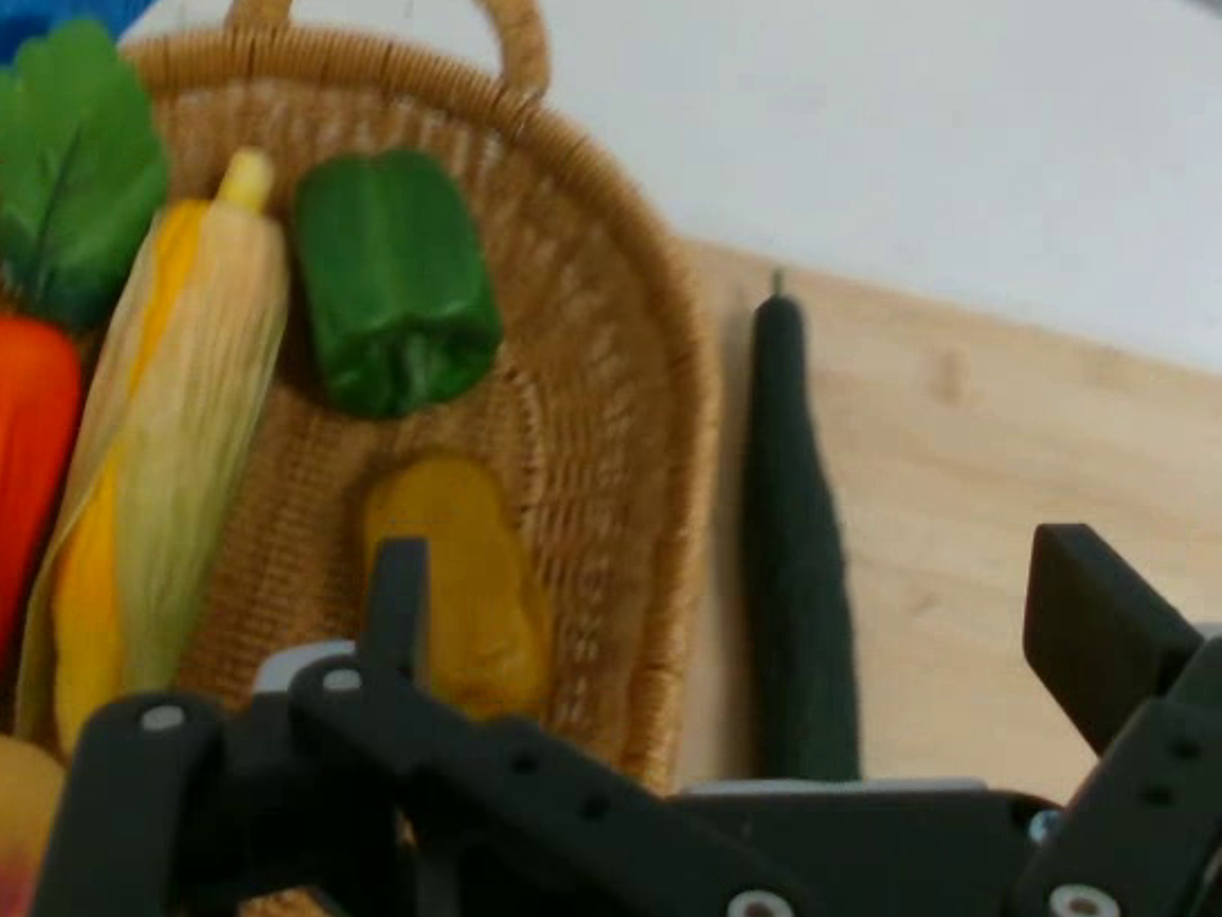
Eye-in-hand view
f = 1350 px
Ranking the objects by how close they appear to the image's bottom edge, closest first, does the green pepper at (x=405, y=324) rank above the cucumber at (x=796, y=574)?
=> no
Drawing a vertical line through the green pepper at (x=405, y=324), how many of the cucumber and the green pepper at (x=405, y=324) lie strictly to its right in the picture: one or none?
=> one
If the photo were a map with north at the top, would the green pepper at (x=405, y=324) be north of the cucumber?
=> yes
Suppose the cucumber gets towed away from the green pepper at (x=405, y=324). Which side of the cucumber is at the front, left or right?
=> right
